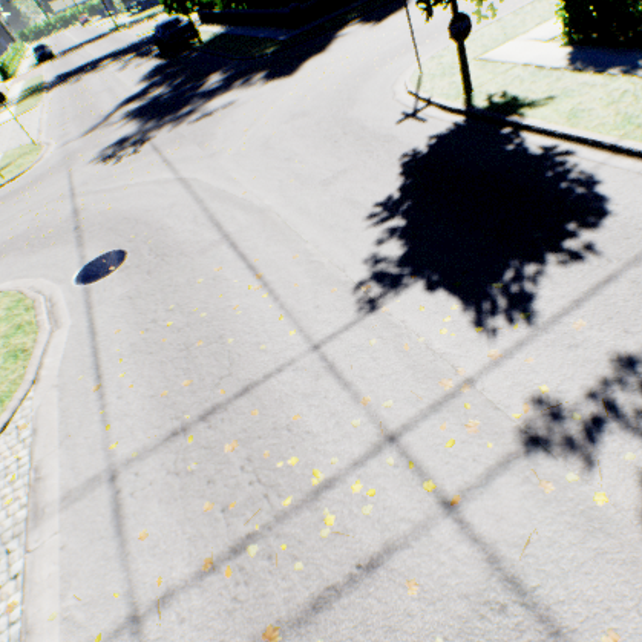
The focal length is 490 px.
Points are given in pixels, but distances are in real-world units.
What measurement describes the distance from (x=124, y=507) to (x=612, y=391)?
198 inches

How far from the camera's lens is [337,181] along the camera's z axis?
950cm

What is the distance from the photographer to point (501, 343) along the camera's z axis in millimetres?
5105

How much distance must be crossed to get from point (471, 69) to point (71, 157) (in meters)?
14.6

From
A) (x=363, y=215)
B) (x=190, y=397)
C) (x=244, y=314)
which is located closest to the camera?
(x=190, y=397)

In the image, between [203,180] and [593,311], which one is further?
[203,180]

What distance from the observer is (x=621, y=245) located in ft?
18.0

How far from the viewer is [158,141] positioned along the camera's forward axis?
16.3 meters

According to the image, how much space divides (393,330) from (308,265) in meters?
2.25

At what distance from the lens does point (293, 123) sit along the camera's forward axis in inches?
512

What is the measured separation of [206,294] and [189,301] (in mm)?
294

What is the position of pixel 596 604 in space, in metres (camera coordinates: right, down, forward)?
(1.89, 1.93, 3.20)

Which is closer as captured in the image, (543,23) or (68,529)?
(68,529)

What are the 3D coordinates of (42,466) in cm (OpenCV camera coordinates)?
(-336, 177, 648)

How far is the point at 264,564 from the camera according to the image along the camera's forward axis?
173 inches

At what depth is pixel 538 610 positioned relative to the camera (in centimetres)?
332

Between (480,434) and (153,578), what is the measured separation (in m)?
3.25

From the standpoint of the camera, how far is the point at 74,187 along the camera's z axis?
15.5 metres

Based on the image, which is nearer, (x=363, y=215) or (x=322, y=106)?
(x=363, y=215)

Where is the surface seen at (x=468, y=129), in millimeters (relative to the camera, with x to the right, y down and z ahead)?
(2887, -3744, 9193)

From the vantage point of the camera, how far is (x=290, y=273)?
767 cm

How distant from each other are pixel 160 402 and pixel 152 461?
0.94 meters

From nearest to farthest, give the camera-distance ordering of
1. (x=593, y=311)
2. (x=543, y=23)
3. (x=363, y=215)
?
(x=593, y=311)
(x=363, y=215)
(x=543, y=23)
